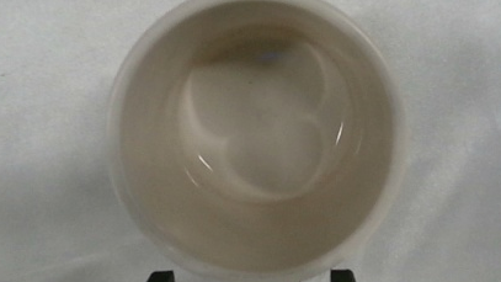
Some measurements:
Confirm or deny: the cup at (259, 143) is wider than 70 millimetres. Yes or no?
yes
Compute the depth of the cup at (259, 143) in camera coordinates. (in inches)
8.8 inches
